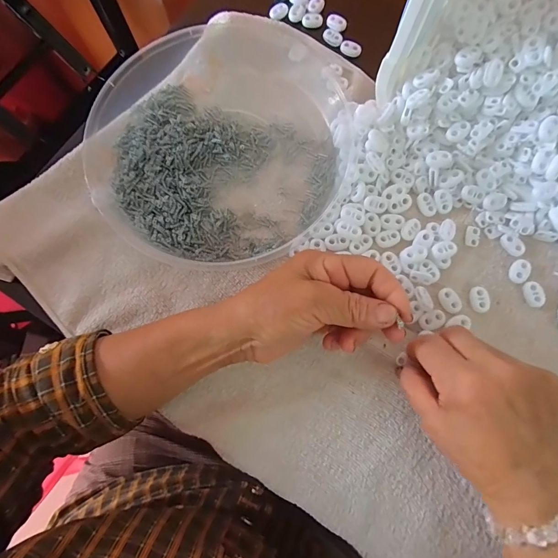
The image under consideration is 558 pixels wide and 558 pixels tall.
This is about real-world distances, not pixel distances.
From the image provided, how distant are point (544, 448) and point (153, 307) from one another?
0.288m

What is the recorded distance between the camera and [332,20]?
38.5 cm

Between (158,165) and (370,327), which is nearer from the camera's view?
(370,327)

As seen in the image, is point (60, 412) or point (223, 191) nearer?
point (60, 412)

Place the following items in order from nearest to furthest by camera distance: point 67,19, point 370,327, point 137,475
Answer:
point 370,327 < point 137,475 < point 67,19

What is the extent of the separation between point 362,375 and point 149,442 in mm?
303

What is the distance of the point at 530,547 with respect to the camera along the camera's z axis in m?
0.189

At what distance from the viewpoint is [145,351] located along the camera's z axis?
0.237 m

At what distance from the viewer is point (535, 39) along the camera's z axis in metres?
0.276

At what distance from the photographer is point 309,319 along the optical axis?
0.736 ft

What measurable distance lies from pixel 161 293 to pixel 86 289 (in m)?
0.067

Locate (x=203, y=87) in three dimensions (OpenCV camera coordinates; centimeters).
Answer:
(-7.6, -19.3, 35.2)

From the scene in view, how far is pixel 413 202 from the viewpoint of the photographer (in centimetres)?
31.8

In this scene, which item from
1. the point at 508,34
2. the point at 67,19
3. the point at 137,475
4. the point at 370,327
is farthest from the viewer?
the point at 67,19

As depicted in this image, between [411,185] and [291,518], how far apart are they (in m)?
0.364

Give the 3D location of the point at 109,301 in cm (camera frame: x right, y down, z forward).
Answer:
(-14.8, 2.0, 30.5)

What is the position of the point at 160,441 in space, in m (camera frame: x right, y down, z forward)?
(-0.149, 0.205, 0.439)

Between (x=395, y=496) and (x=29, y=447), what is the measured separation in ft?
0.862

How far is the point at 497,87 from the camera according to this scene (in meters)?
0.290

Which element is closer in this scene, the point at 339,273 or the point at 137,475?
the point at 339,273

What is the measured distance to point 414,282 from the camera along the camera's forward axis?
0.989ft

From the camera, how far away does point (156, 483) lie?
385 mm

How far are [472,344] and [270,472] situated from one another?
17.6cm
